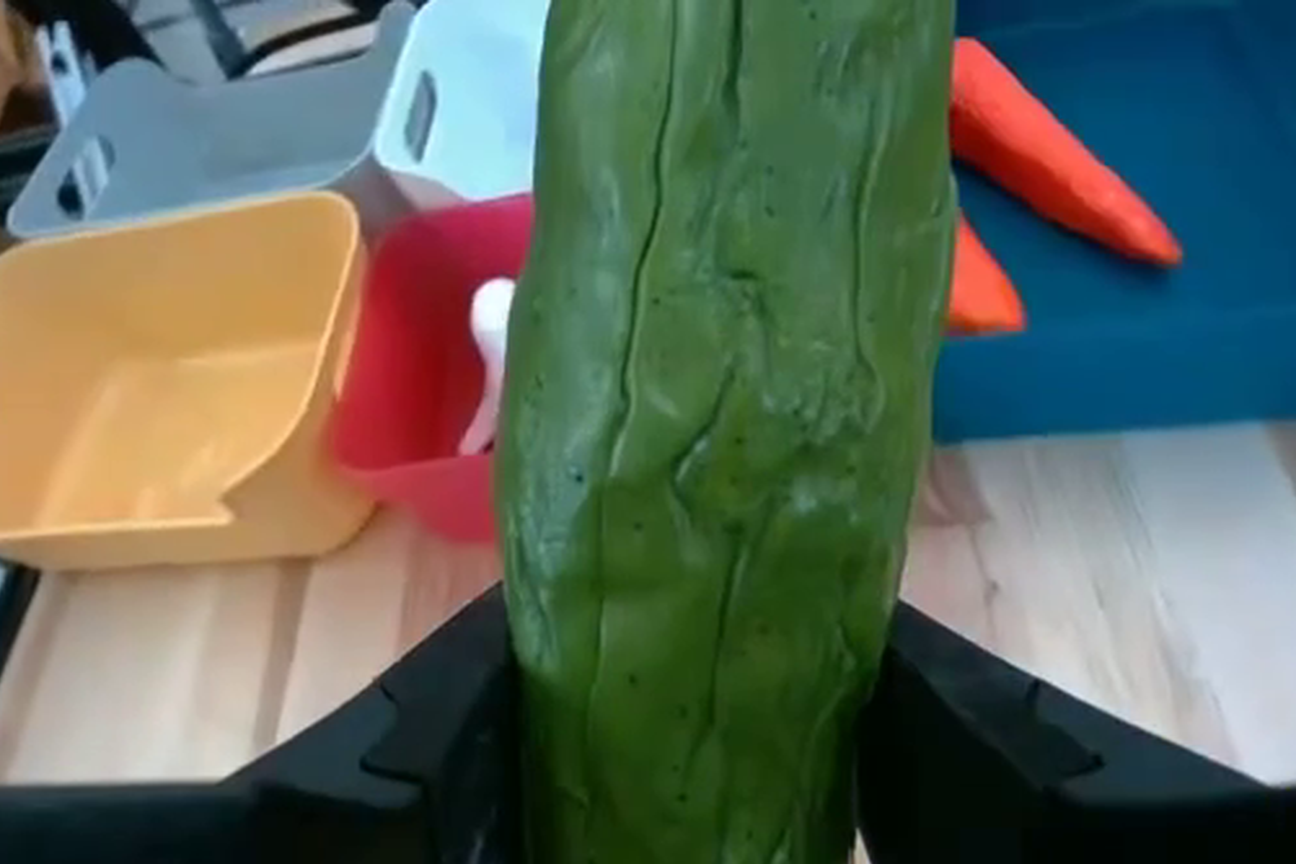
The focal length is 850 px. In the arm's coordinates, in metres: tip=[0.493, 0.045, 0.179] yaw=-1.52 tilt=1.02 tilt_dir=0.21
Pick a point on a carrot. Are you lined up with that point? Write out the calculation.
Carrot: at (1010, 138)
Where the gripper would land if lowered straight down: (679, 614)
Gap right in the image ≈ 0.128 m
Gap up in the image ≈ 0.266 m
Image right, in the arm's axes = (cos(yaw), sin(yaw)) = (cos(-1.52), sin(-1.52)) = (0.051, -0.999)
Image up, in the arm's axes = (-sin(yaw), cos(yaw)) = (0.999, 0.051)
Move = gap right * image right + gap up * image up = 0.128 * (0.051, -0.999) + 0.266 * (0.999, 0.051) = (0.272, -0.114) m
Goal = tip + move = (0.493, 0.045) + (0.272, -0.114) = (0.765, -0.069) m
Distance to move = sqrt(0.272^2 + (-0.114)^2) = 0.295 m
Lined up (within 0.02 m)? 0.295 >= 0.02, so no
